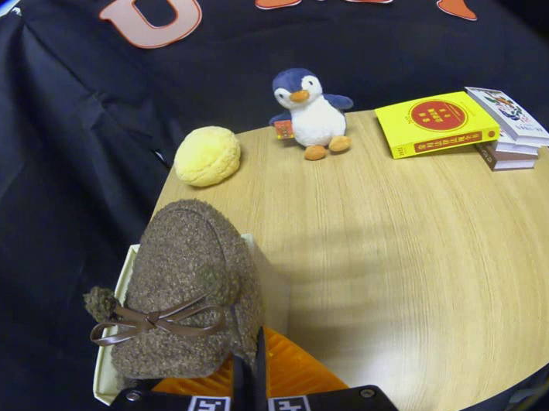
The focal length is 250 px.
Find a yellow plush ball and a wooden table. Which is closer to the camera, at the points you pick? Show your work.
Yellow plush ball: pixel (207, 156), depth ≈ 52.9 cm
Wooden table: pixel (403, 263), depth ≈ 33.9 cm
Compare the depths: 33.9 < 52.9
Answer: wooden table
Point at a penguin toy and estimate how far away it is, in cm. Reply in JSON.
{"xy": [313, 114], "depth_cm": 46.5}
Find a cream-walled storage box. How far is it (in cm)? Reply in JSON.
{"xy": [108, 371], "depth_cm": 23.6}
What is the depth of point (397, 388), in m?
0.23
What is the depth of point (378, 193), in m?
0.42
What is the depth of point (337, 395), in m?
0.07
